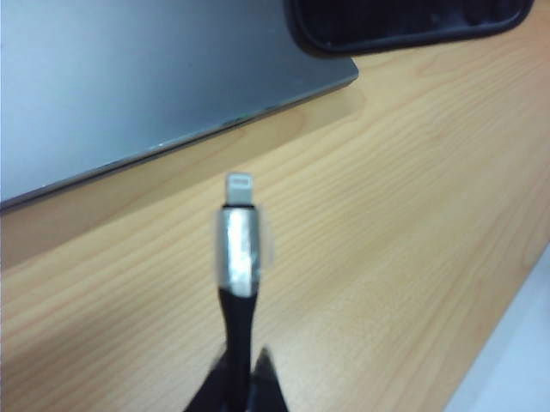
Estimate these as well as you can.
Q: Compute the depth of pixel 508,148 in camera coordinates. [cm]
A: 38 centimeters
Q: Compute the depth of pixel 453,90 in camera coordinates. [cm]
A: 37 centimeters
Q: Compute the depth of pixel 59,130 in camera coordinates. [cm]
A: 15 centimeters
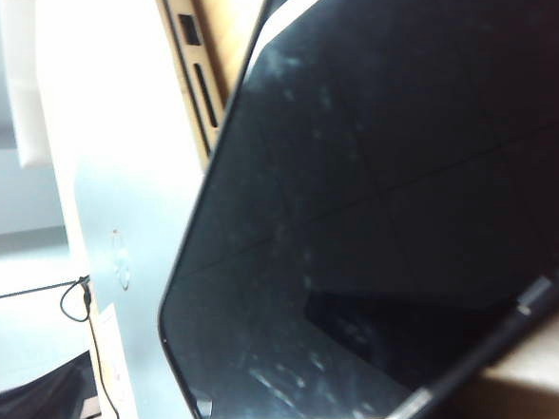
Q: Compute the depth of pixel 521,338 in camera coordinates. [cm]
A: 7 centimeters
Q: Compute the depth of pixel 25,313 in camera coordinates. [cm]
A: 387 centimeters
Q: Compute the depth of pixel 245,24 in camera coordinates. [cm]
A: 14 centimeters
